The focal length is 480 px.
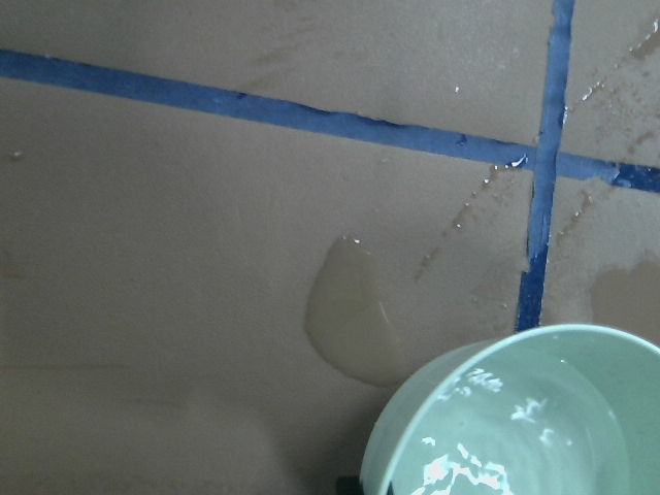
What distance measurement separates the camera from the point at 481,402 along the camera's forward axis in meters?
0.18

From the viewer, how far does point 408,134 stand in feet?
0.62

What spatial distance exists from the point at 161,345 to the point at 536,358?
0.450 feet

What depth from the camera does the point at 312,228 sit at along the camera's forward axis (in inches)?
7.16

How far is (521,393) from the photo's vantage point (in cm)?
18.0

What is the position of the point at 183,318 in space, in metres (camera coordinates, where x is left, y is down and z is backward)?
(0.053, 0.025, -0.174)

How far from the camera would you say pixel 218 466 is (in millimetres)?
175

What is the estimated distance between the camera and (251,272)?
178 millimetres

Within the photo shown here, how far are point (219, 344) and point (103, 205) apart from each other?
0.07m

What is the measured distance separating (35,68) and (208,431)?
5.64 inches

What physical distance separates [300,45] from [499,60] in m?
0.08

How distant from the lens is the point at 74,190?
17.0cm

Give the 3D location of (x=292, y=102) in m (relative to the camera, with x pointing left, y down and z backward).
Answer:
(0.014, -0.056, -0.182)

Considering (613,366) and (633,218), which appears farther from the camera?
(633,218)

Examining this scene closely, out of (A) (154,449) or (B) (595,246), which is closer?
(A) (154,449)

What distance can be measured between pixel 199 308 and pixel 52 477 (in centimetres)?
7.7

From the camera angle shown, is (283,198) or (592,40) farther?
(592,40)

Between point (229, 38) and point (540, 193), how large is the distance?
0.448 feet

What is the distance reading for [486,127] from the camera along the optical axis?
0.19 m

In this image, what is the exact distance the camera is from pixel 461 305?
0.622ft

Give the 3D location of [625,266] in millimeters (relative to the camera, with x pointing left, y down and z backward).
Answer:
(-123, 7, -200)
